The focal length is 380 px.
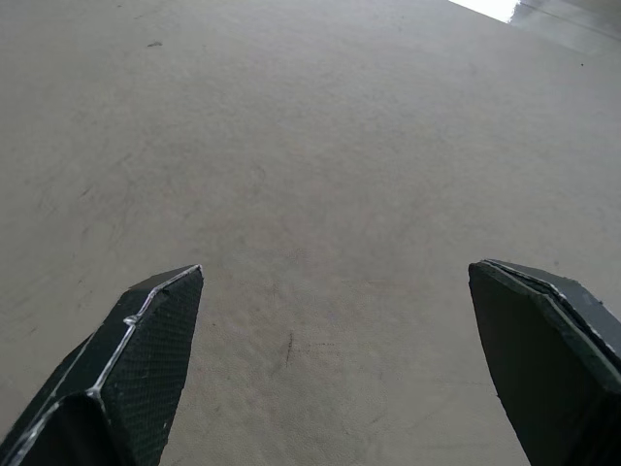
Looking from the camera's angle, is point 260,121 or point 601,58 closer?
point 260,121

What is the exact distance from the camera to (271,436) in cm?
11.9

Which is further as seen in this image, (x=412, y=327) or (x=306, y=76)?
(x=306, y=76)

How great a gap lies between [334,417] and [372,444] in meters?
0.01

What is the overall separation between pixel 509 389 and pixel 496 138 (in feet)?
0.51

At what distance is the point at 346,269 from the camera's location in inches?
6.05

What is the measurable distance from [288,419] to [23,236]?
0.426 feet

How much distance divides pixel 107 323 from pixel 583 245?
183 mm

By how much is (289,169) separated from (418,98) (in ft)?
0.30

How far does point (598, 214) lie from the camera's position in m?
0.17

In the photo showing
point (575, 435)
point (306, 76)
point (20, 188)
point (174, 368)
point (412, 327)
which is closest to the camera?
point (575, 435)

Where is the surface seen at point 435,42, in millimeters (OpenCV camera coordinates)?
(85, -124, 245)

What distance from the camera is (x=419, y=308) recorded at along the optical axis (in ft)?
0.47

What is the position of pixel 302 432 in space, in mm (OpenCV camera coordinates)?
(-1, 63, 120)

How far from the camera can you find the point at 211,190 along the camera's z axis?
173mm

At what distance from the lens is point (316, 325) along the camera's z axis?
0.14m

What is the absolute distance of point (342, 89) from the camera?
21.6 centimetres

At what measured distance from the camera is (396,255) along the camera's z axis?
0.16 meters

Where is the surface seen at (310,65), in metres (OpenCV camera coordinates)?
(0.003, -0.100, 0.228)

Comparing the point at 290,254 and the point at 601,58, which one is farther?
the point at 601,58

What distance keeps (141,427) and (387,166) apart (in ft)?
0.50

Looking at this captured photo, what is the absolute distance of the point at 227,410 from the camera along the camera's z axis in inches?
4.86

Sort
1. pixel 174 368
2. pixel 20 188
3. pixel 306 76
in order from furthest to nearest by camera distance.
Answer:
1. pixel 306 76
2. pixel 20 188
3. pixel 174 368
